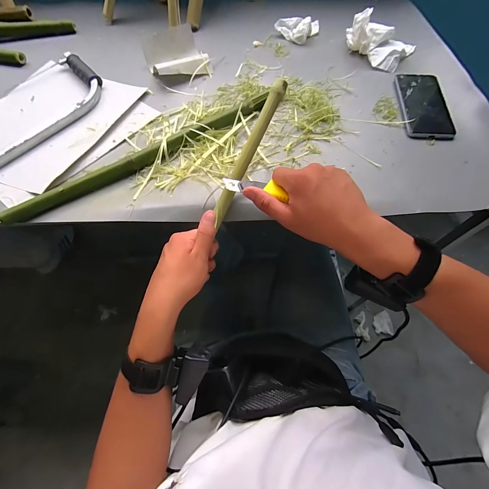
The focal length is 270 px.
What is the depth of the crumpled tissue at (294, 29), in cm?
59.1
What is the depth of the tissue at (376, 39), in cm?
53.6
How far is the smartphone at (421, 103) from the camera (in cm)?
47.4
